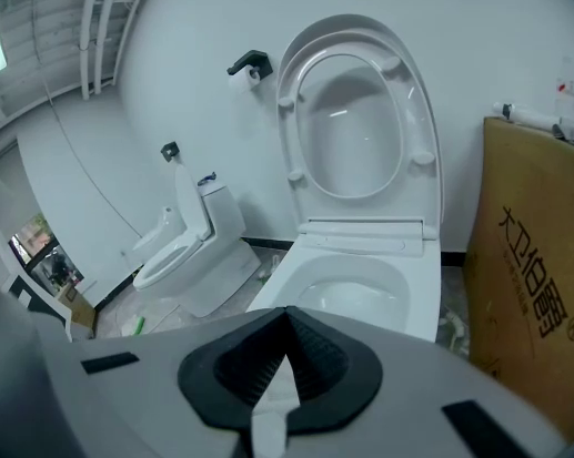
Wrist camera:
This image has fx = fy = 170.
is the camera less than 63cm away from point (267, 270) nope
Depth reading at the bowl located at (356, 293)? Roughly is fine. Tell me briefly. Measured from the camera, the bowl located at (356, 293) is 44cm away.
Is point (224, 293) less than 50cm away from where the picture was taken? nope
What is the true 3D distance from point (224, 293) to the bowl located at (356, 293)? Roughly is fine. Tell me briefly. Measured in 3D, the distance from point (224, 293) to the bowl located at (356, 293) is 84cm.
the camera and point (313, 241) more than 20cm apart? yep
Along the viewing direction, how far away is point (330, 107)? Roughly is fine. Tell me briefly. Point (330, 107) lies at roughly 37cm from the camera.
